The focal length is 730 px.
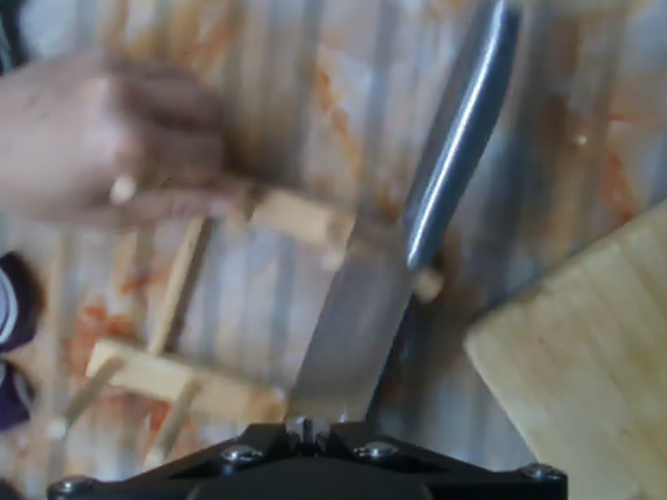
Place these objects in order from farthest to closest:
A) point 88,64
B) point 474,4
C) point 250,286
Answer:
1. point 250,286
2. point 474,4
3. point 88,64

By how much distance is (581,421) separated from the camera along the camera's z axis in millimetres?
406

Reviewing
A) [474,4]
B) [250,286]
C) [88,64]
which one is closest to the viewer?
[88,64]

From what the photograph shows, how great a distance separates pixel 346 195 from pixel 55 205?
0.159m

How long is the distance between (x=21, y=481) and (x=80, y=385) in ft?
0.224

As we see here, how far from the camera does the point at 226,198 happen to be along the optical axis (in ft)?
1.141

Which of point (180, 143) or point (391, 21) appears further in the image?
point (391, 21)

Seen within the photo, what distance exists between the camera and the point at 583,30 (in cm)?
38.9

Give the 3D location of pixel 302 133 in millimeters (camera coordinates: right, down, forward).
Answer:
(-17, -63, 397)

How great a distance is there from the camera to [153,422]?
16.72 inches

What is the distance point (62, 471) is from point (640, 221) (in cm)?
35.3

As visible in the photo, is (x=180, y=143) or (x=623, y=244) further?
(x=623, y=244)

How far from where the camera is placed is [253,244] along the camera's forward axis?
1.337 feet

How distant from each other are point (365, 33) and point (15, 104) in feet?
0.598

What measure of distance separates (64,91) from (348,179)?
0.161 meters

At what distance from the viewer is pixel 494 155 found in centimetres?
40.0

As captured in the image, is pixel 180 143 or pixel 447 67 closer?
pixel 180 143

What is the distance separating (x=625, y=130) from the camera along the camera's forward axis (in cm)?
39.8

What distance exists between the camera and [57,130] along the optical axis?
0.289 m

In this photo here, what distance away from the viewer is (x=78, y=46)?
1.272 feet

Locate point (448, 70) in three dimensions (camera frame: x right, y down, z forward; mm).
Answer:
(62, -96, 391)

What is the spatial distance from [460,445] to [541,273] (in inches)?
4.32

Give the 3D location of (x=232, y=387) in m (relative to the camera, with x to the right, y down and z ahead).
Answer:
(-0.057, 0.078, 0.419)
